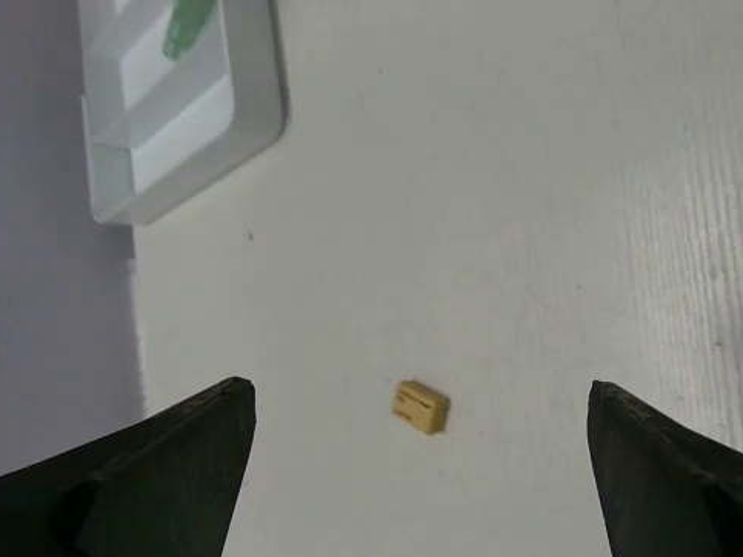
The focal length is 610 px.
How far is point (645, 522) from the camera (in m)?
0.11
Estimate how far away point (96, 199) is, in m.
0.59
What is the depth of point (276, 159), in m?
0.46
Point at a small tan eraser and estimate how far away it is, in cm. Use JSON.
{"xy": [417, 405], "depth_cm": 35.9}
